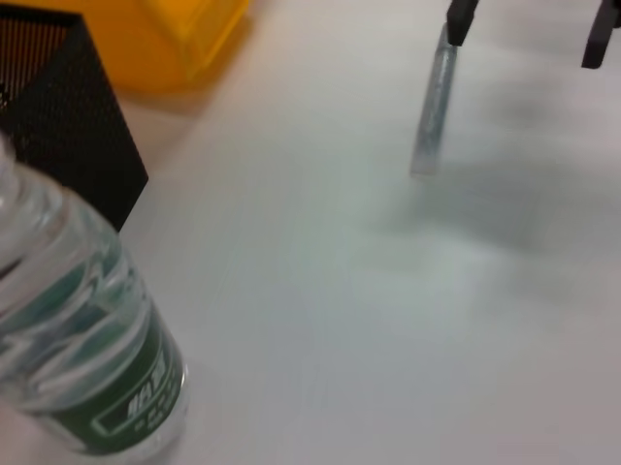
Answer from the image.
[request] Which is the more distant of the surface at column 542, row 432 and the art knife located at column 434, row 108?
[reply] the art knife located at column 434, row 108
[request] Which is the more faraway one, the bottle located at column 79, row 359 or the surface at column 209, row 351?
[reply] the surface at column 209, row 351
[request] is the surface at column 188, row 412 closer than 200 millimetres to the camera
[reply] no
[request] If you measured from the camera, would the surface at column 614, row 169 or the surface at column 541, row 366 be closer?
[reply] the surface at column 541, row 366
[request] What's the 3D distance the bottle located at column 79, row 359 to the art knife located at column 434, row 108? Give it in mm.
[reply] 271 millimetres
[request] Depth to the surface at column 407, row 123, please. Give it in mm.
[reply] 372 millimetres
